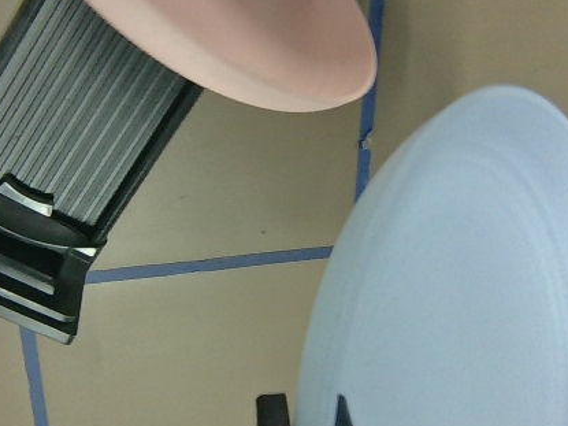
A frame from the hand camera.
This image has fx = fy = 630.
Query: Tell me the distance from the camera to the spot at (x=63, y=23).
A) 349mm B) 172mm
Result: A) 349mm
Query: Between the spot at (x=314, y=396) and the spot at (x=414, y=336), which is further from where the shot was taken?
A) the spot at (x=314, y=396) B) the spot at (x=414, y=336)
Result: B) the spot at (x=414, y=336)
Query: Nearer to camera: the spot at (x=498, y=203), or the spot at (x=322, y=322)?
A) the spot at (x=498, y=203) B) the spot at (x=322, y=322)
Result: B) the spot at (x=322, y=322)
